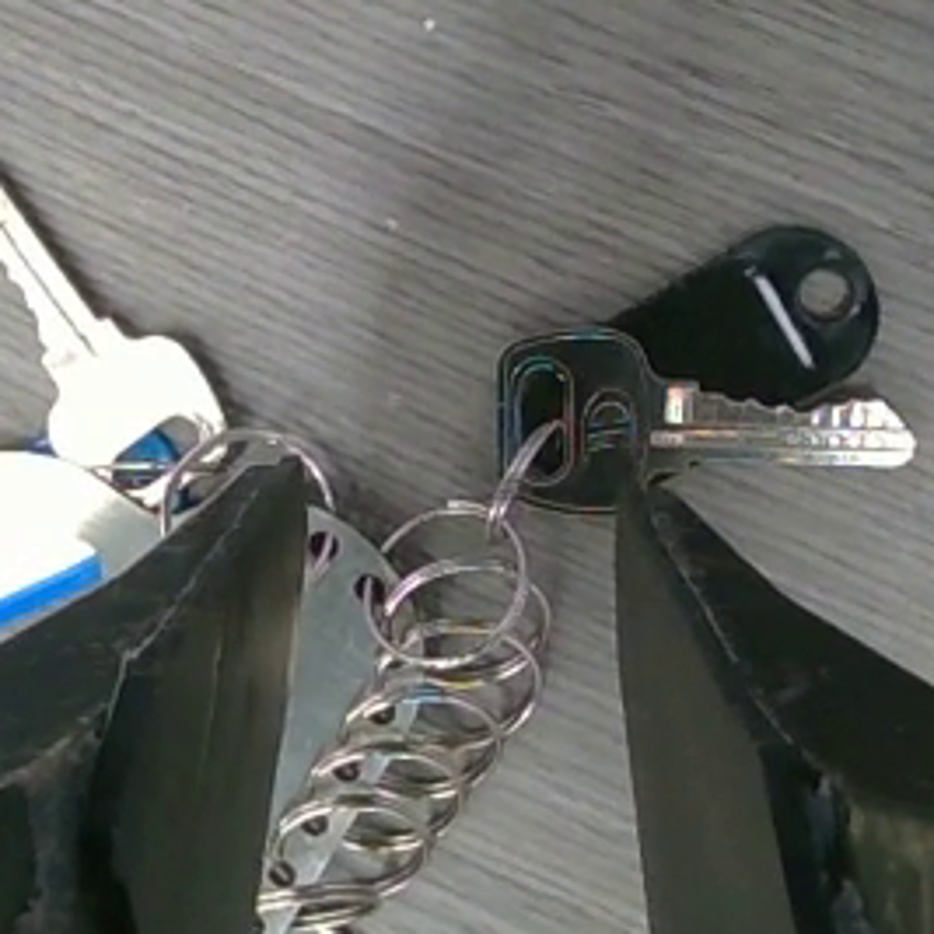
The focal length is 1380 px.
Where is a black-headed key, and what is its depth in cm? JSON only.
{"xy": [638, 425], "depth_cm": 17.6}
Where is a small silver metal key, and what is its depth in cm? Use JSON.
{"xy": [127, 386], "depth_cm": 18.7}
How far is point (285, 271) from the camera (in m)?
0.183
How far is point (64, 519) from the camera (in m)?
0.192
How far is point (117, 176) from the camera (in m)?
0.184
